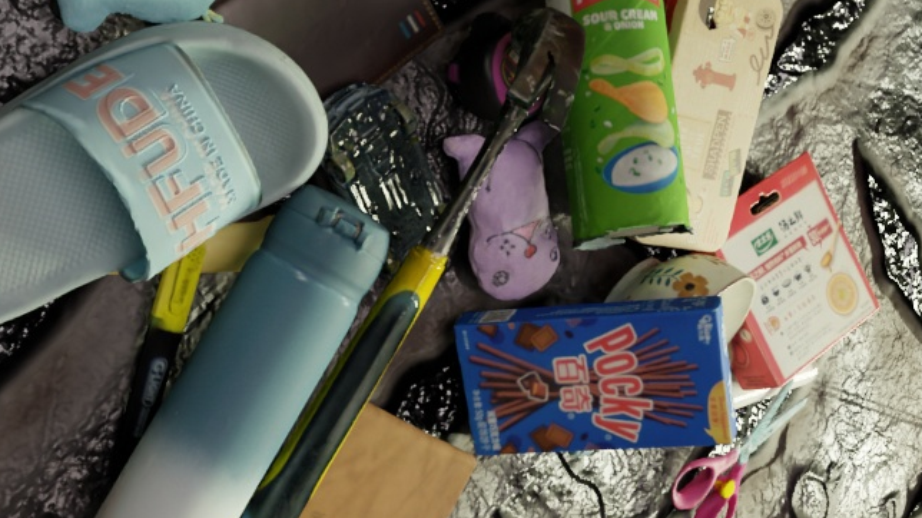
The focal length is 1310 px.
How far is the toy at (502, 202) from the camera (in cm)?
78.2
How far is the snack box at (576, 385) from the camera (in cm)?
77.2
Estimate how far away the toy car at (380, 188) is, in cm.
72.8
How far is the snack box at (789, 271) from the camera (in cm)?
90.9
